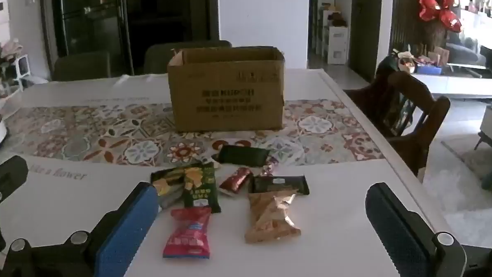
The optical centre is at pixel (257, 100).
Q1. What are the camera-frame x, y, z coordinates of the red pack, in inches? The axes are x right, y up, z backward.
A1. (-3.5, -5.9, -10.7)

